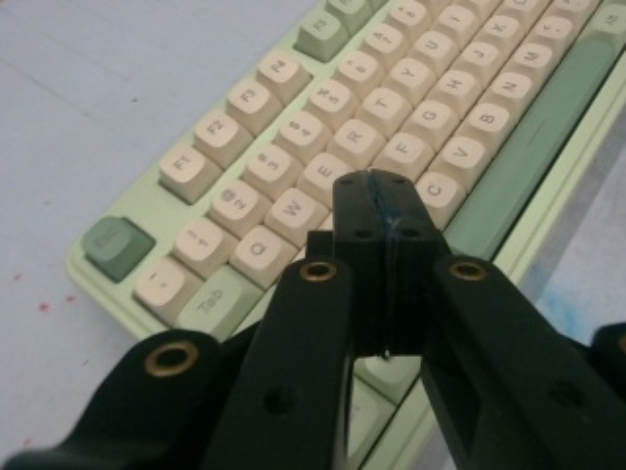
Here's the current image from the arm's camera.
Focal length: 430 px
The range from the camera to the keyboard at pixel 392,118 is 16.3 centimetres.
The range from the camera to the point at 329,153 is 15.9 centimetres.
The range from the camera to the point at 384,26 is 18.0 centimetres.
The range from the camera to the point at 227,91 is 23.3 centimetres.
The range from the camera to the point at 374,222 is 9.0 centimetres.
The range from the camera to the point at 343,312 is 6.7 centimetres.
